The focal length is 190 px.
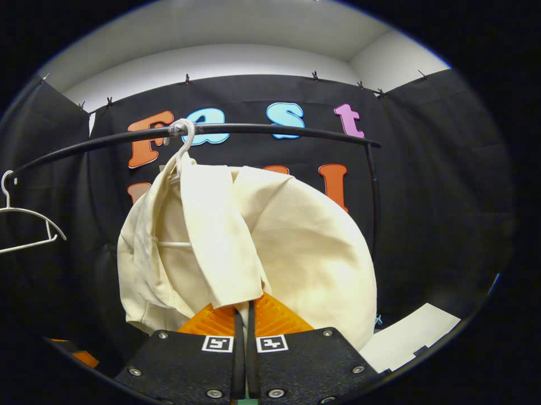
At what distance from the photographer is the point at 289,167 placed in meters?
0.808

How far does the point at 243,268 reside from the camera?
121 mm

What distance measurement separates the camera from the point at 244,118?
0.772 metres

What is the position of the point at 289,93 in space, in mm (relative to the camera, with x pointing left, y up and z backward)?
(-128, 660, -799)

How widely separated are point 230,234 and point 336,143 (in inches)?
34.42

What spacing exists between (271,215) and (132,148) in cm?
91.3

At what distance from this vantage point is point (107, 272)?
0.595m

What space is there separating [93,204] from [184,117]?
73.0cm

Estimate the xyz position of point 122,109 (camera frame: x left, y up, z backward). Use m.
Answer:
(0.841, 0.650, -0.647)

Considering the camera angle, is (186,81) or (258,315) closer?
(258,315)

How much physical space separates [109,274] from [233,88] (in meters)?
1.349

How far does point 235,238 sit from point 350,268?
10.8 centimetres

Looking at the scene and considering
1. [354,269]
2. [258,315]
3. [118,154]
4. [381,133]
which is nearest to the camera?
[258,315]

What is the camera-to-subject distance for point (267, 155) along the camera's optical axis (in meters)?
0.790

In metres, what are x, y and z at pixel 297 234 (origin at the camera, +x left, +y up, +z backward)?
(-0.027, -0.034, -0.169)

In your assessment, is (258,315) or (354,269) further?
(354,269)

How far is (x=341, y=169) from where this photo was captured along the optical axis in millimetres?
843

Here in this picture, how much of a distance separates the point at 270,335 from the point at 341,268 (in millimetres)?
99

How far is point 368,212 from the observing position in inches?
34.54

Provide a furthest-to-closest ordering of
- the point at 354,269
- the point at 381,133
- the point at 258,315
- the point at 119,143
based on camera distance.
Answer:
the point at 381,133
the point at 119,143
the point at 354,269
the point at 258,315

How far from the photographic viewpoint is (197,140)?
757mm

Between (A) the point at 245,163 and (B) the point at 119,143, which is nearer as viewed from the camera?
(B) the point at 119,143

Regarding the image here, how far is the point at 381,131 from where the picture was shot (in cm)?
87.4
